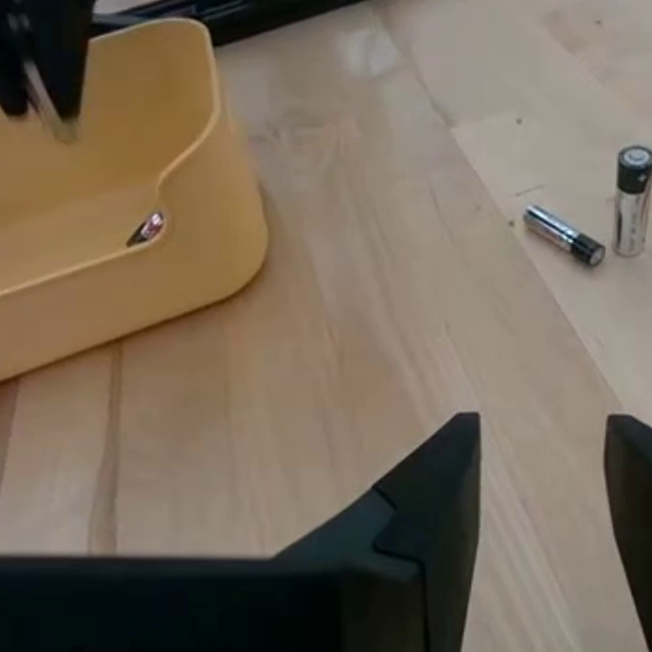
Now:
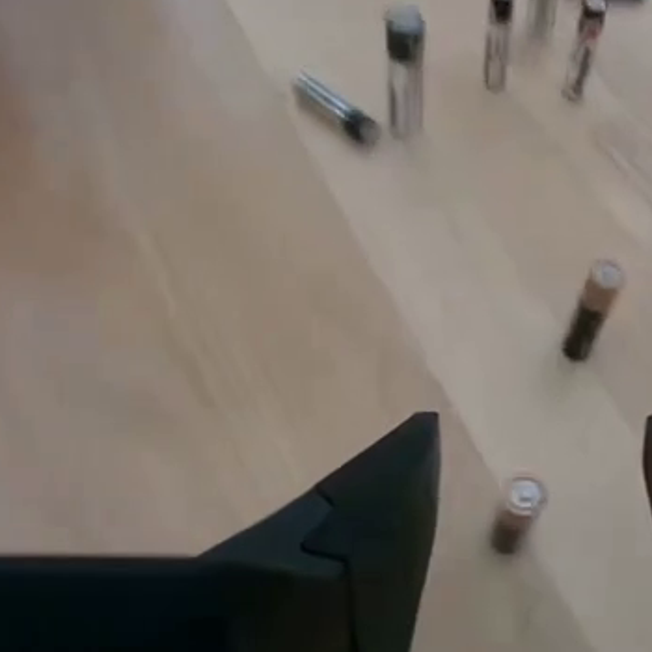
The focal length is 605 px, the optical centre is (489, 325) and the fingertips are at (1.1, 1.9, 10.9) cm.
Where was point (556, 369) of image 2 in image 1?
out of view
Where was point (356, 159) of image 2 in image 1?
[583, 278]
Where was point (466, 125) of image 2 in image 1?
out of view
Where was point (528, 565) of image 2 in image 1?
out of view
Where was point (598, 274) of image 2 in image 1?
out of view
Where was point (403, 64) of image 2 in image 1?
[633, 194]
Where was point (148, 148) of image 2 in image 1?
[400, 280]
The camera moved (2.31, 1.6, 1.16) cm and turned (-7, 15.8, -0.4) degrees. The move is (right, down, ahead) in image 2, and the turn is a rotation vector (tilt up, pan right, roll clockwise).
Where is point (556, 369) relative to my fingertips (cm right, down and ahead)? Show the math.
Same point in image 1: out of view, so can't triangulate
Depth ~ 20.1 cm
Right of the camera = (x - centre x) * depth / focal length = (556 - 489) * 20.1 / 605 = 2.2 cm
Down from the camera = (y - centre y) * depth / focal length = (369 - 325) * 20.1 / 605 = 1.5 cm
Offset = (right, down, depth) - fingertips = (2.2, 1.5, 20.1) - (1.1, 1.9, 10.9) = (1.1, -0.4, 9.2) cm
Would closing now pinch that exact spot? no
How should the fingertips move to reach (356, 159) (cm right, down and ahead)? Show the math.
Same point in image 1: (583, 278)
Lens distortion: small
With the camera's turn undone = (583, 278) rotated by (7, -15.8, 0.4) degrees = (416, 203)
Disparity in x = 416 - 356 = 60 px
Pixels from centre = 416 - 489 = -73 px
Depth = (focal length * move right - pixels from centre * move ahead) / disparity = (605 * 2.31 - (-73) * 1.16) / 60 = (1397.55 - (-84.68)) / 60 = 1482.23 / 60 = 24.7 cm
Right of the camera = (x - centre x) * depth / focal length = (356 - 489) * 24.7 / 605 = -5.4 cm
Down from the camera = (y - centre y) * depth / focal length = (159 - 325) * 24.7 / 605 = -6.8 cm
Offset = (right, down, depth) - fingertips = (-5.4, -6.8, 24.7) - (1.1, 1.9, 10.9) = (-6.5, -8.7, 13.8) cm
Would closing now pinch that exact spot? no
